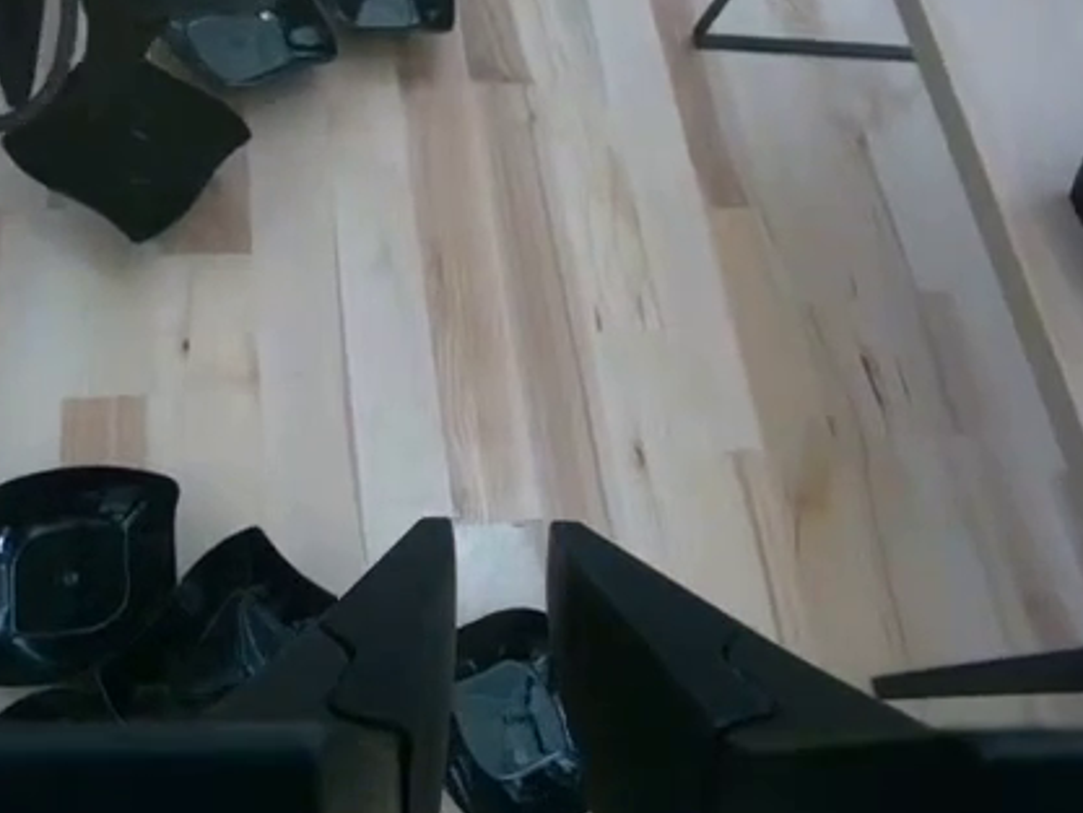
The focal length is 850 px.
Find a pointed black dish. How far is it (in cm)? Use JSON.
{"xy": [61, 544], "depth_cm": 34.1}
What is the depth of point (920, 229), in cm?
51.7
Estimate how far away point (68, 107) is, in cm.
40.0
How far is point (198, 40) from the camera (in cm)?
44.5
